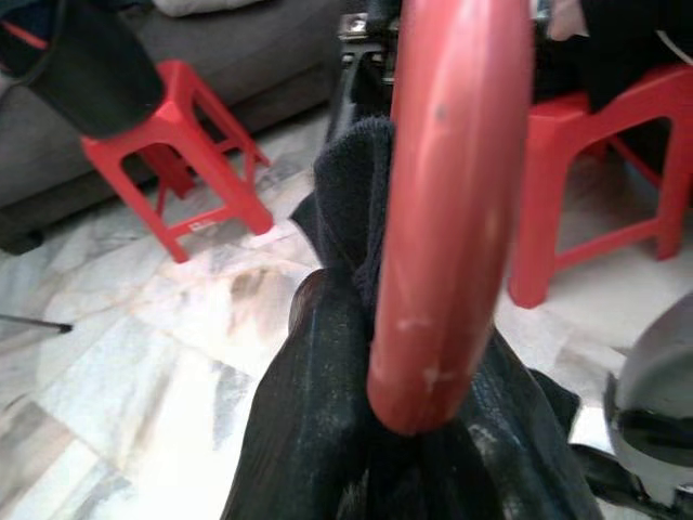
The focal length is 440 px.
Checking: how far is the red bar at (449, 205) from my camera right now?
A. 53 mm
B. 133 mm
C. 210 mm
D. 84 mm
A
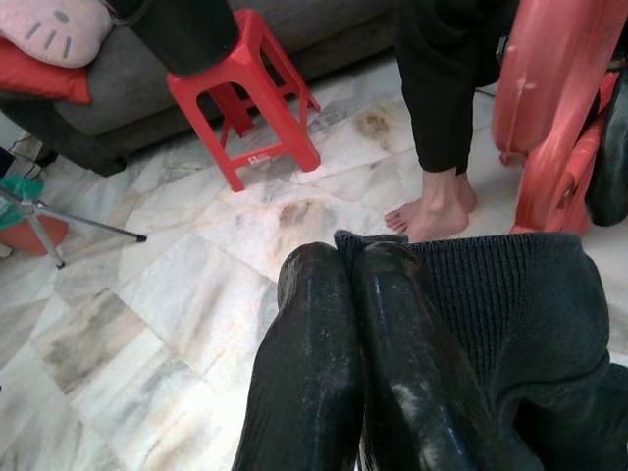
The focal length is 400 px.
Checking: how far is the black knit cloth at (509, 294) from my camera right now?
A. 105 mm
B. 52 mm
A
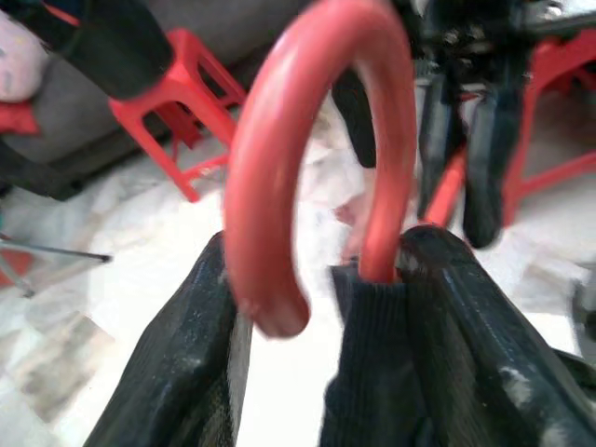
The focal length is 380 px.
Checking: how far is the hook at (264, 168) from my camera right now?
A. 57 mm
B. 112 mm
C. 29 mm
A
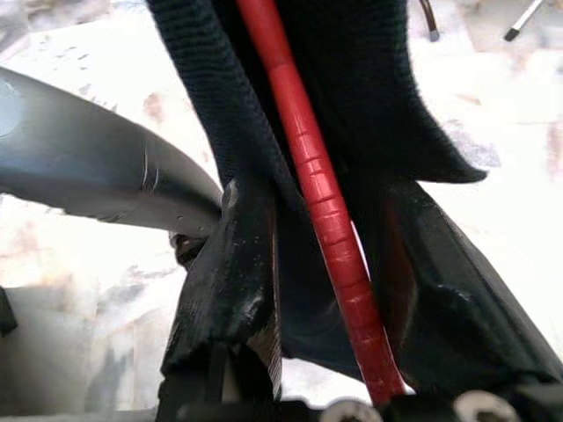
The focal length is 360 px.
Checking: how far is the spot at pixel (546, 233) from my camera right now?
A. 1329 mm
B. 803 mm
B
